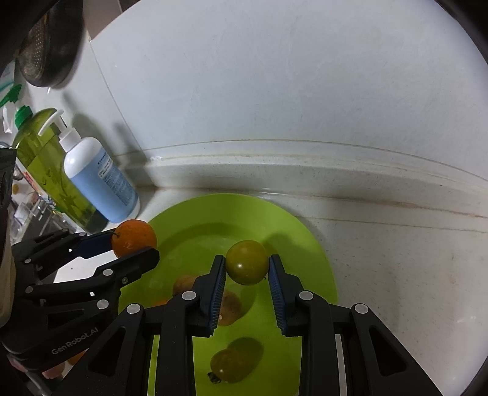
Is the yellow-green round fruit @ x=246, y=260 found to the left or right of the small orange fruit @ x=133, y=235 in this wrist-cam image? right
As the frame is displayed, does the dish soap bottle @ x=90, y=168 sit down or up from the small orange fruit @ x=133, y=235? up
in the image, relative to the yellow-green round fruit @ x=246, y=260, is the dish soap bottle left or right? left
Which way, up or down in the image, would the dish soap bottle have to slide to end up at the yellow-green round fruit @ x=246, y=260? down
